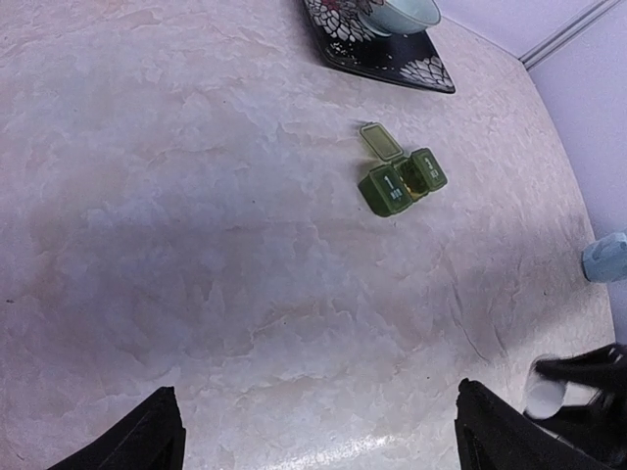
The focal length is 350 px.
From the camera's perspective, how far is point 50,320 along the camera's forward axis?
0.164 m

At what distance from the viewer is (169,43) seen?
0.849 ft

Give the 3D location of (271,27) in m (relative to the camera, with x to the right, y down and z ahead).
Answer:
(-0.045, -0.217, 0.316)

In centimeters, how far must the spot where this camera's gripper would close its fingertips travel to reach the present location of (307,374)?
13.8

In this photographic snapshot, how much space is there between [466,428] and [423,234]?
0.241 m

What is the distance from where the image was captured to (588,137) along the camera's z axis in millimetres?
593

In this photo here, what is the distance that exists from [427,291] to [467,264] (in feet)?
0.222

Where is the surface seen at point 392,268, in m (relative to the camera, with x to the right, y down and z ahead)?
(0.065, 0.028, 0.283)

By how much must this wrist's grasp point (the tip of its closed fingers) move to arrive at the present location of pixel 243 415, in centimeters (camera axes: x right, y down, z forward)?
(-4.7, 6.4, 10.3)

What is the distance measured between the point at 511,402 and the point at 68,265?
0.419 m

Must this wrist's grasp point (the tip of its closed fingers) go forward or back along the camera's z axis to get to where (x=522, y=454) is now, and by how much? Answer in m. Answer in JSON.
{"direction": "back", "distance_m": 0.039}

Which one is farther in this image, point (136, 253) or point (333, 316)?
point (333, 316)

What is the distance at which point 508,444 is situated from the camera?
6.1cm

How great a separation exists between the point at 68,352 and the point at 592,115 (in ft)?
3.101

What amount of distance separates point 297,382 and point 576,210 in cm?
60.3

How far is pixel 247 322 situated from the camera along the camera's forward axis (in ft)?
0.719

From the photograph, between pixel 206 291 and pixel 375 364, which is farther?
pixel 375 364

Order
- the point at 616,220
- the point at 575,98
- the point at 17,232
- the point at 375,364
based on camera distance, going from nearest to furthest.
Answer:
1. the point at 17,232
2. the point at 375,364
3. the point at 616,220
4. the point at 575,98

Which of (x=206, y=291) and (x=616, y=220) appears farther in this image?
(x=616, y=220)

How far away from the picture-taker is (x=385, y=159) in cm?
29.4

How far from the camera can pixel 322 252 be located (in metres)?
0.260

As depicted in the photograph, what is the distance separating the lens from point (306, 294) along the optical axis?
24.3 cm

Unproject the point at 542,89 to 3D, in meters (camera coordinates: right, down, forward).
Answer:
(0.571, -0.367, 0.685)

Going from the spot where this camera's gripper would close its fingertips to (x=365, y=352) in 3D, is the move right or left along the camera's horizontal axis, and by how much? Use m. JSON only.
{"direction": "right", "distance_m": 0.037}

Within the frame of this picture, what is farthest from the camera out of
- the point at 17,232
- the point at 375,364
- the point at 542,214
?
the point at 542,214

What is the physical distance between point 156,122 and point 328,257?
16.7 centimetres

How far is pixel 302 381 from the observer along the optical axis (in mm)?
222
